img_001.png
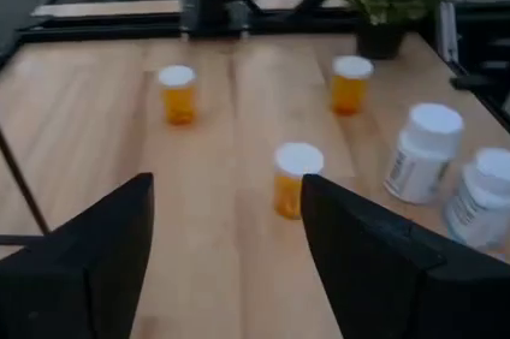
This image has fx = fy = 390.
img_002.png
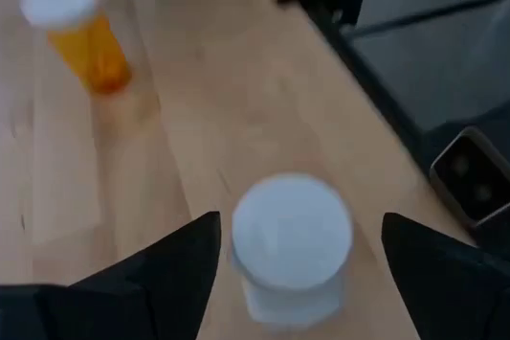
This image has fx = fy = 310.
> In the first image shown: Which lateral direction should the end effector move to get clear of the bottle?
left
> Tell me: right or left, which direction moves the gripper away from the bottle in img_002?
right
